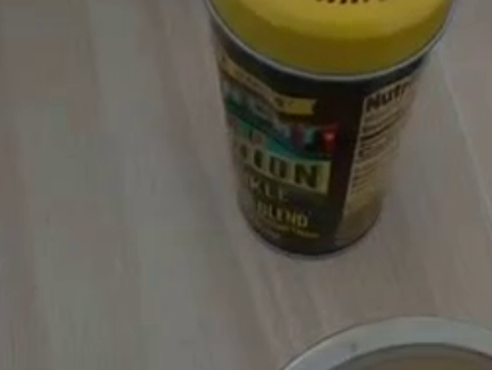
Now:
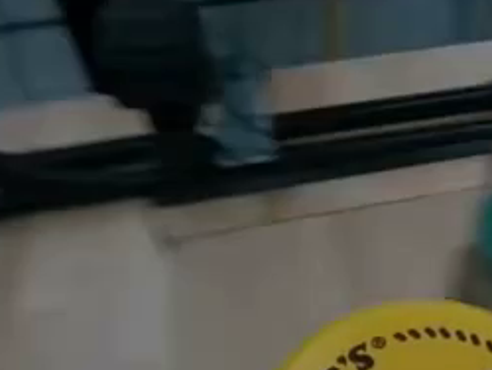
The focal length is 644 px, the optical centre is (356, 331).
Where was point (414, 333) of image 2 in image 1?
moved
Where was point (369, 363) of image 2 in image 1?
moved
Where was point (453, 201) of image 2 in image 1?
out of view
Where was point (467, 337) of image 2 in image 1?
moved
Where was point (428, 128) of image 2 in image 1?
out of view
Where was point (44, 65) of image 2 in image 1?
out of view
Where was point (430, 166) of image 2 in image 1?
out of view
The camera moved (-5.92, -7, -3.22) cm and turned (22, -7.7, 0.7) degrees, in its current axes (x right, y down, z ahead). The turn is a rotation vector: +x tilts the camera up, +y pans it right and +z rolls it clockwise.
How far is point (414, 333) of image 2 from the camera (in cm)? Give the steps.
Same point in image 1: it moved, so can't triangulate
Estimated depth ≈ 8.9 cm
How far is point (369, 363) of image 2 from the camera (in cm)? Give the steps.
Same point in image 1: it moved, so can't triangulate
Estimated depth ≈ 8.6 cm
